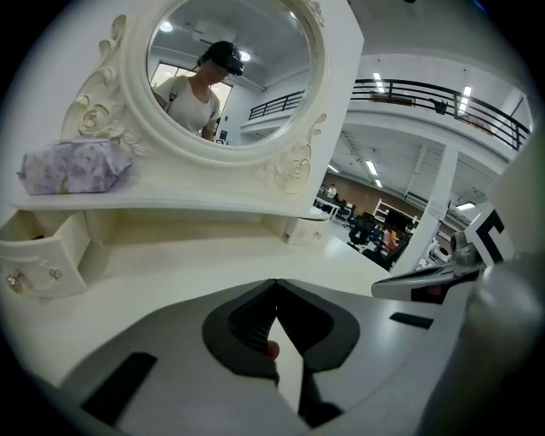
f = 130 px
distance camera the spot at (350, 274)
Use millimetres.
281 mm

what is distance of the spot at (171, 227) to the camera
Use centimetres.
22.5 cm

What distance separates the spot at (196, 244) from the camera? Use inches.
8.5 in

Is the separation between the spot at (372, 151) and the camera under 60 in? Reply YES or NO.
NO

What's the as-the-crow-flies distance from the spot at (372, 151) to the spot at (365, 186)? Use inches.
66.8 in

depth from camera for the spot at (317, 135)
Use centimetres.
38.1 cm

